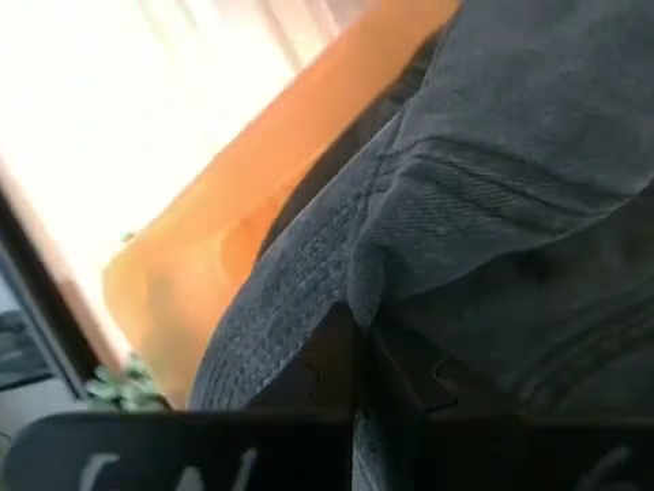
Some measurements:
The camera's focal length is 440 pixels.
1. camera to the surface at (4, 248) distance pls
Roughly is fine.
About 29 centimetres.
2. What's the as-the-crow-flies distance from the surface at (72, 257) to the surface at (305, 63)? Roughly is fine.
Best guess: 20 centimetres.
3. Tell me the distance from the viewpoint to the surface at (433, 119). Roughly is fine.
The surface at (433, 119) sits about 11 centimetres away.
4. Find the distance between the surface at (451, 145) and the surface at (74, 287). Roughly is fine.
Somewhere around 28 centimetres.
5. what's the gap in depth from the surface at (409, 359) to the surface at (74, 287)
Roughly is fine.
My estimate is 22 centimetres.
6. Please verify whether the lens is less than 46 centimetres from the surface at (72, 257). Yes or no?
yes
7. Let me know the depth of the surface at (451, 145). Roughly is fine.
About 11 centimetres from the camera.
